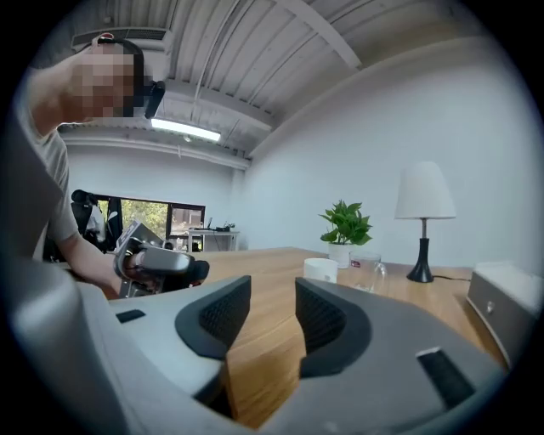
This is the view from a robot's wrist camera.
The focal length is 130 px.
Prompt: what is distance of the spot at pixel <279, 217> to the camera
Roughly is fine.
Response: From the viewpoint of this photo, the spot at pixel <279, 217> is 1.9 m away.

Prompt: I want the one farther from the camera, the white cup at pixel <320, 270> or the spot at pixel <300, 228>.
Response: Of the white cup at pixel <320, 270> and the spot at pixel <300, 228>, the more distant from the viewpoint is the spot at pixel <300, 228>.

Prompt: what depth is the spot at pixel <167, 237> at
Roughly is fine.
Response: The scene depth at the spot at pixel <167, 237> is 2.5 m.

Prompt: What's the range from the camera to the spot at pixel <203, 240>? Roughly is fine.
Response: The z-distance from the camera to the spot at pixel <203, 240> is 2.8 m.

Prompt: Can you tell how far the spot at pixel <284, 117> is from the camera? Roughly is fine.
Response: Measured from the camera, the spot at pixel <284, 117> is 1.8 m away.

